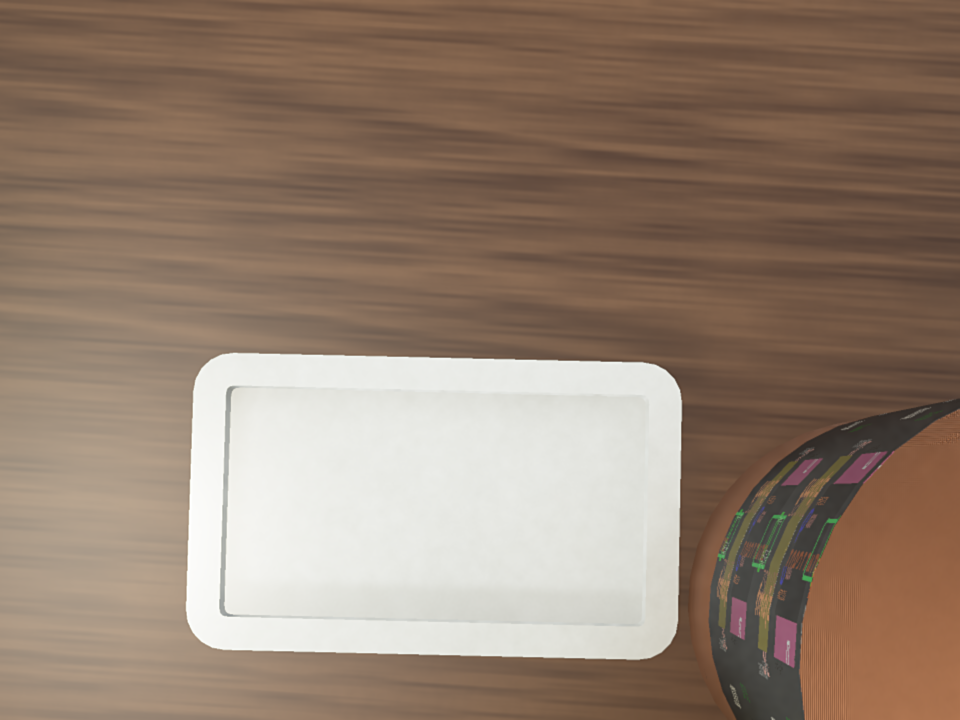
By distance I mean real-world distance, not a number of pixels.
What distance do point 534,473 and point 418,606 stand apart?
36 millimetres

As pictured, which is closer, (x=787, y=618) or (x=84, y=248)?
(x=787, y=618)

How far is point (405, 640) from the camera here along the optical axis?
0.408 meters

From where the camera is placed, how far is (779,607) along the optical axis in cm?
29.3

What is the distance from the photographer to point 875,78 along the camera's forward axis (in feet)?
1.402

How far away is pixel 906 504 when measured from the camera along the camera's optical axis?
0.236 metres

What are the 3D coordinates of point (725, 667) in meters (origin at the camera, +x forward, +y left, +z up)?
(0.360, -0.043, -0.054)

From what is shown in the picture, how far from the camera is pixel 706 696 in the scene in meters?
0.419

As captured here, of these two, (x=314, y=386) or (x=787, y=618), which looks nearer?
(x=787, y=618)

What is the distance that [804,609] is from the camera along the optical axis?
0.890 feet

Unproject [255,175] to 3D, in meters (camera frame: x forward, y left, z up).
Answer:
(0.426, 0.047, 0.038)

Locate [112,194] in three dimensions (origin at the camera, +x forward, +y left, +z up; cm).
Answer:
(42.6, 7.6, 3.4)

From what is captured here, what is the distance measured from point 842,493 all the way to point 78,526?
0.633 ft

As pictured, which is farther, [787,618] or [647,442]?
[647,442]

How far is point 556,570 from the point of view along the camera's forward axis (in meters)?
0.418

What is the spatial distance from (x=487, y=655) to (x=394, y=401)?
5.5cm

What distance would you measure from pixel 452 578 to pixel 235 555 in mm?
44

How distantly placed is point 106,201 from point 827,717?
226 mm

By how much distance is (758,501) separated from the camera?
362 millimetres

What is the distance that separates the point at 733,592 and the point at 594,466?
0.077 metres

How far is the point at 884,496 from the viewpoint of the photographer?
25.2 cm
